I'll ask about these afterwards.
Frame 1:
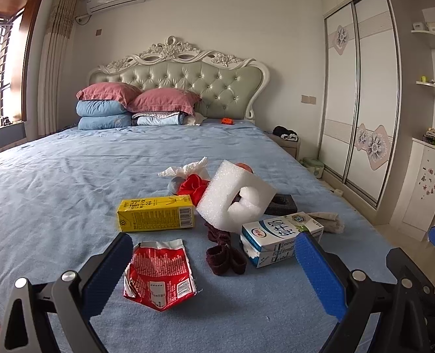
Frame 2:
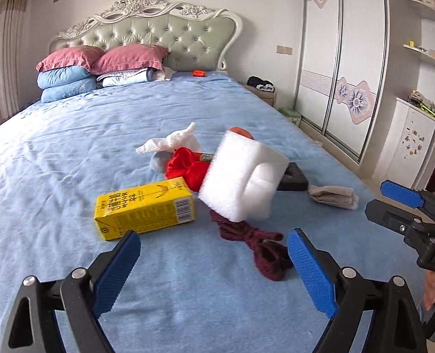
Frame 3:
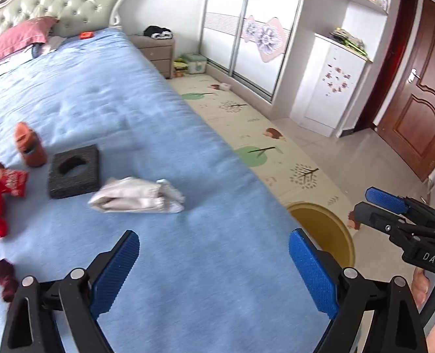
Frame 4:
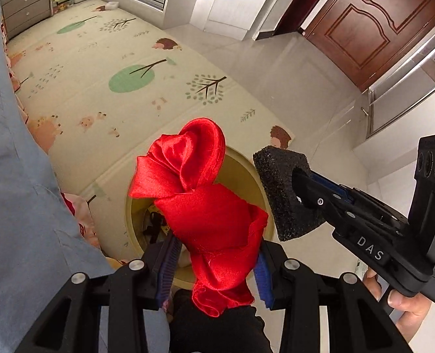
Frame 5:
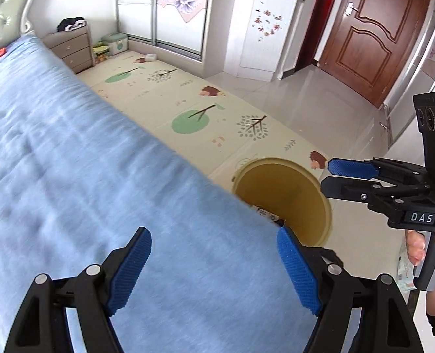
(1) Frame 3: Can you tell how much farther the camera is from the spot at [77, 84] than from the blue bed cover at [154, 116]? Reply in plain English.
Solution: Relative to the camera, the spot at [77, 84] is deeper than the blue bed cover at [154, 116] by 76 millimetres.
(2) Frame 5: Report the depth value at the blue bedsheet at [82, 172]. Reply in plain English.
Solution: The camera sees the blue bedsheet at [82, 172] at a depth of 168 millimetres.
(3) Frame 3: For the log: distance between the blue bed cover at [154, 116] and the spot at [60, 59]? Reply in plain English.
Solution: The estimated distance from the spot at [60, 59] to the blue bed cover at [154, 116] is 843 millimetres.
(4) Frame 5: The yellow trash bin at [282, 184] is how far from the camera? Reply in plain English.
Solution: Relative to the camera, the yellow trash bin at [282, 184] sits at a depth of 623 millimetres.
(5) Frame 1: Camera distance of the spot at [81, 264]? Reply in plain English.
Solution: The distance between the lens and the spot at [81, 264] is 206 millimetres.
